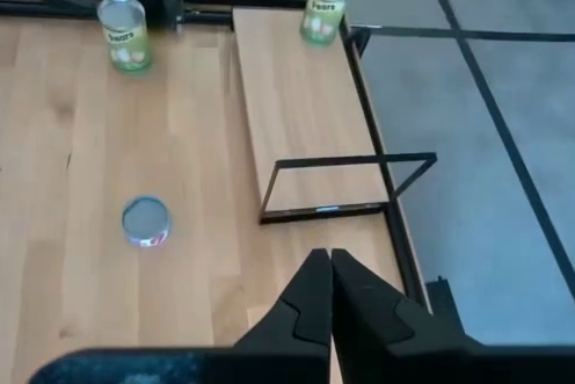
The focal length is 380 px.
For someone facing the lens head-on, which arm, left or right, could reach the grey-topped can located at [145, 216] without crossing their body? right
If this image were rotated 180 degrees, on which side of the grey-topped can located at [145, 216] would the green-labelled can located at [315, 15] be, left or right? left
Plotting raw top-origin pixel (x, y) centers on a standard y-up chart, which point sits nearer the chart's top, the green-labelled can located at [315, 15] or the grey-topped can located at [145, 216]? the grey-topped can
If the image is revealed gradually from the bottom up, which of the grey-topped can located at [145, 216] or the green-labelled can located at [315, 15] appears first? the grey-topped can
